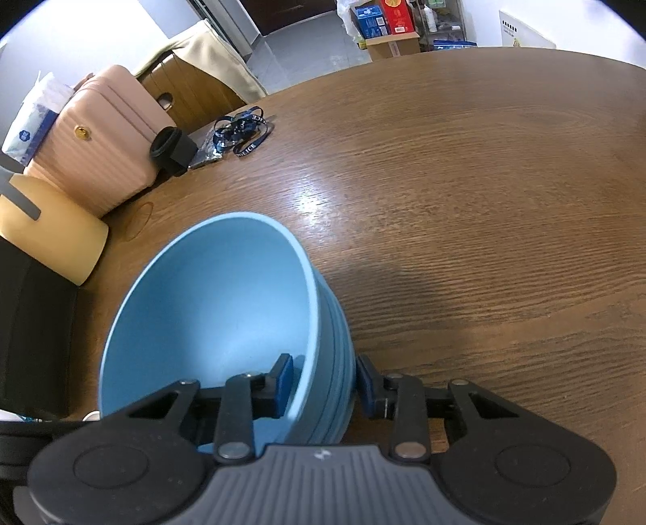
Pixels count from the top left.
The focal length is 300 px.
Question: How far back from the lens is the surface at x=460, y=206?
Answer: 0.225 metres or so.

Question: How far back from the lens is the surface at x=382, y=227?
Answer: 0.245 metres or so.

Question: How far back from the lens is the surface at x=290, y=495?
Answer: 0.043 metres or so.

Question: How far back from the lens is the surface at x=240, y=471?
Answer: 0.049 metres or so.

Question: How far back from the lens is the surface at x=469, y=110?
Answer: 0.264 metres or so.

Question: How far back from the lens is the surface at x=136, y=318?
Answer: 0.155 metres or so.

